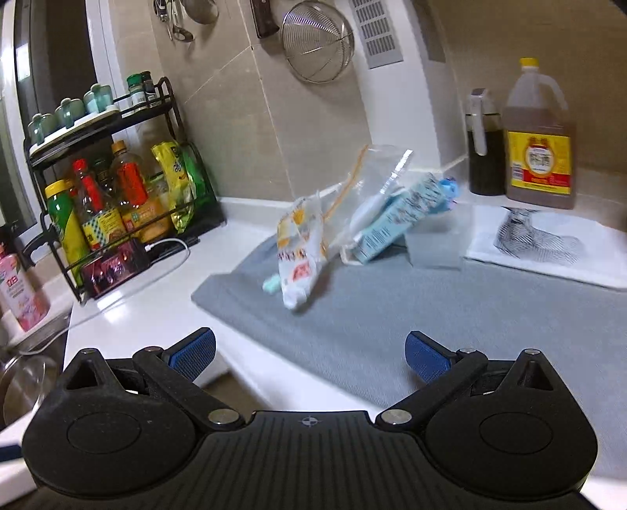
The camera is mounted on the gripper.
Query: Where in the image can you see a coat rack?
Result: no coat rack in view
Query: Along the viewing direction, how far away is the spot at (384, 297) in millimeters? A rough figure will do. Leave out the unit.
Result: 291
Query: Where in the image do you see a white printed pouch, and how far from the camera (in millimeters)?
Result: (300, 259), 343 mm
Query: I need to know: is the spot at (139, 74) over 1000 mm from the camera? True or false?
Result: false
